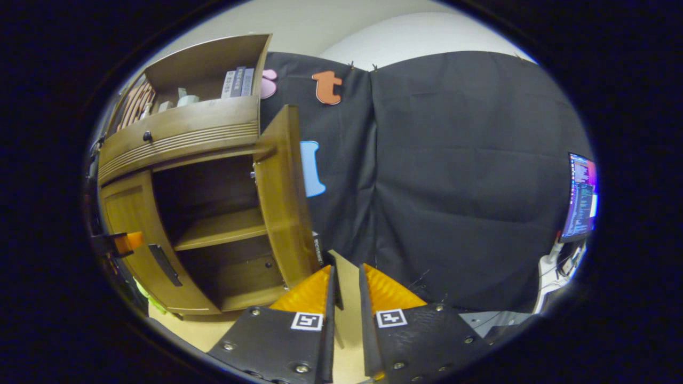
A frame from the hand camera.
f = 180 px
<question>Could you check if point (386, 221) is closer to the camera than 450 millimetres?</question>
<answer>No.</answer>
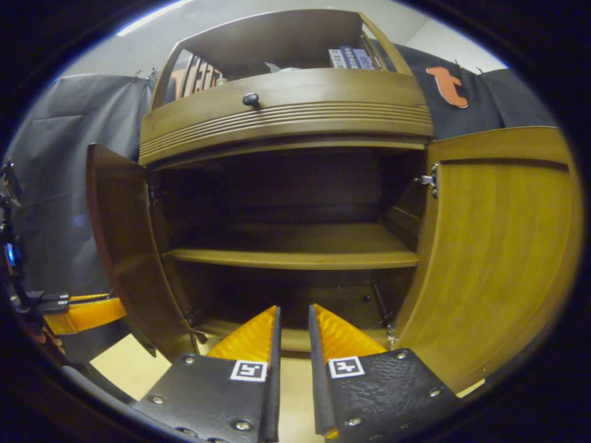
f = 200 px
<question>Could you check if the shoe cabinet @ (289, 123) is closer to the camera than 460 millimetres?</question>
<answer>Yes.</answer>
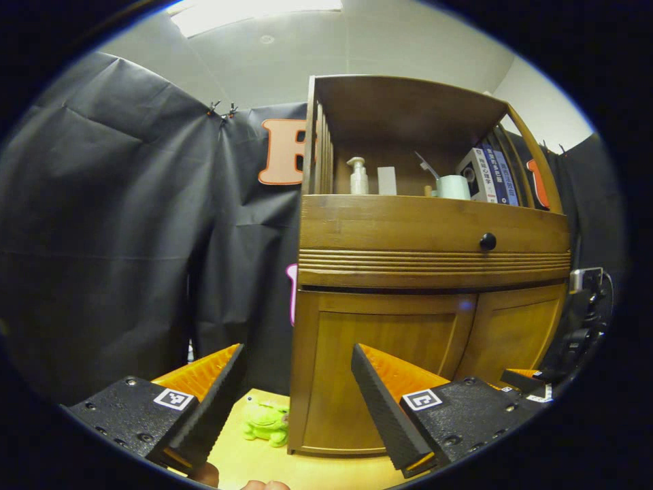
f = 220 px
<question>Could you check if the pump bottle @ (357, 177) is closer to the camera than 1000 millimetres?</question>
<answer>Yes.</answer>
